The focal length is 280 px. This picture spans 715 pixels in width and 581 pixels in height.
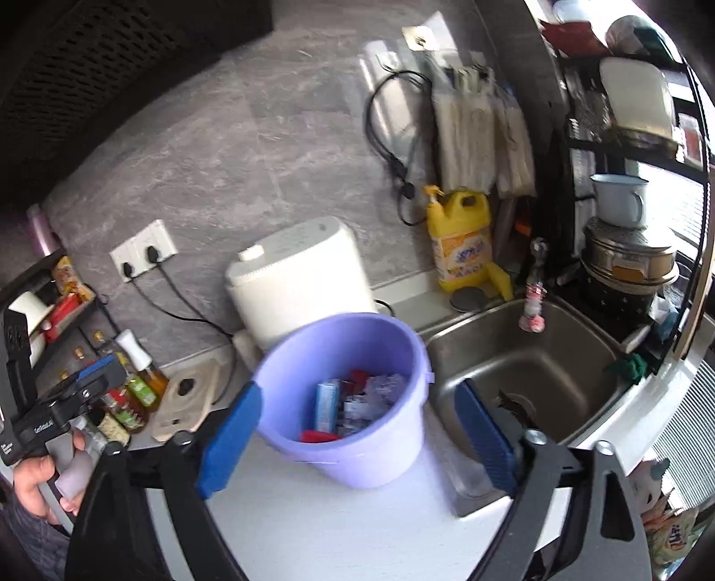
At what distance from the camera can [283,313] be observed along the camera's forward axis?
13.94 inches

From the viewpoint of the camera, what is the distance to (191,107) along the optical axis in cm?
35.7

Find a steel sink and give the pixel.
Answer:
(527, 376)

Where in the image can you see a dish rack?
(639, 156)

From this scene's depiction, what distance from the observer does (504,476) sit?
0.062m

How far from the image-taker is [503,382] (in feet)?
1.773

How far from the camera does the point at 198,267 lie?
521mm

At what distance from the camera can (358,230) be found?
1.838 ft

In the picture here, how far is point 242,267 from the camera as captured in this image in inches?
14.40

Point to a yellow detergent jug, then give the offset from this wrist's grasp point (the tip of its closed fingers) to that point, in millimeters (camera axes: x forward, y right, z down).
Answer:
(463, 242), offset (399, 217, -169)

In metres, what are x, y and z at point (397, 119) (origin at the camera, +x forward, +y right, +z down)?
(0.454, 0.081, -0.375)

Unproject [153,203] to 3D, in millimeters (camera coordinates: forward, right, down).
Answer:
(429, -429, -217)

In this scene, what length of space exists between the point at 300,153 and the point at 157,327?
0.535 meters

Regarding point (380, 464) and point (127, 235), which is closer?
point (380, 464)

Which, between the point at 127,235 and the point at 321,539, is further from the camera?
the point at 127,235

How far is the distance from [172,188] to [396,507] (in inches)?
26.16

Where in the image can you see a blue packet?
(326, 405)

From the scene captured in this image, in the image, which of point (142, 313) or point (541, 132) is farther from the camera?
point (142, 313)

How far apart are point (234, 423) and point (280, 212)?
19.46 inches

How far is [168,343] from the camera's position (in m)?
0.587

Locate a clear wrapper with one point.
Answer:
(384,392)

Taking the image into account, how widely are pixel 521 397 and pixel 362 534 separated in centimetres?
43.5
